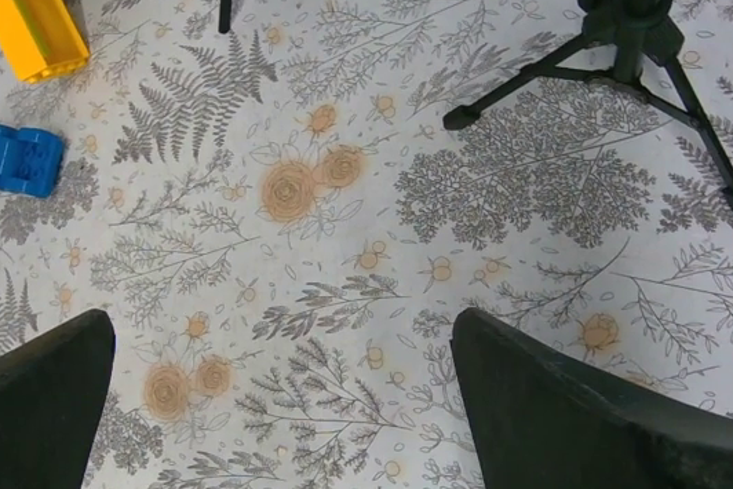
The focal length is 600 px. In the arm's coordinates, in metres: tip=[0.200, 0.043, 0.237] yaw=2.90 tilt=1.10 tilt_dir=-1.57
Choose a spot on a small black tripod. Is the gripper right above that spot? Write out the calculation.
Small black tripod: at (626, 0)
Where the gripper would land: (451, 336)
Offset right in the image ≈ 0.099 m
Offset up in the image ≈ 0.141 m
Image right, in the arm's axes = (cos(yaw), sin(yaw)) = (cos(2.90), sin(2.90)) = (-0.971, 0.239)
Image up, in the arm's axes = (-sin(yaw), cos(yaw)) = (-0.239, -0.971)
Move = offset right * image right + offset up * image up = 0.099 * (-0.971, 0.239) + 0.141 * (-0.239, -0.971) = (-0.130, -0.113) m
New position = tip + move = (0.200, 0.043) + (-0.130, -0.113) = (0.070, -0.070) m
Length of the move = sqrt((-0.130)^2 + (-0.113)^2) = 0.172 m
Lined up (within 0.02 m)? 0.172 >= 0.02, so no
